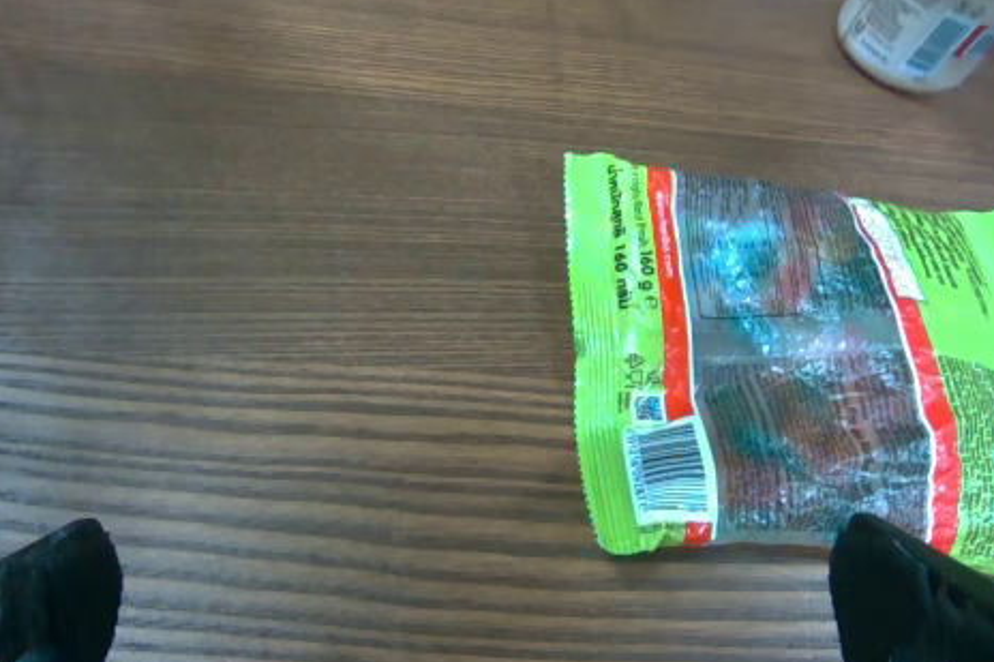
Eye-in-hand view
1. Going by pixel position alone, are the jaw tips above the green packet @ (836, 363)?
No.
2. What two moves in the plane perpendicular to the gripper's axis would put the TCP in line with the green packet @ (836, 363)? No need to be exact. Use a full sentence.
The alignment correction needed for the green packet @ (836, 363) in the end effector's frame is 11 centimeters to the right and 4 centimeters down.
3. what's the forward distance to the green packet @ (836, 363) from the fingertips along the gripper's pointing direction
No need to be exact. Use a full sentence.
In the gripper's forward direction, the gap from the tips to the green packet @ (836, 363) measures 11 centimeters.
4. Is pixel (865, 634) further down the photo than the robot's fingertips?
Yes.
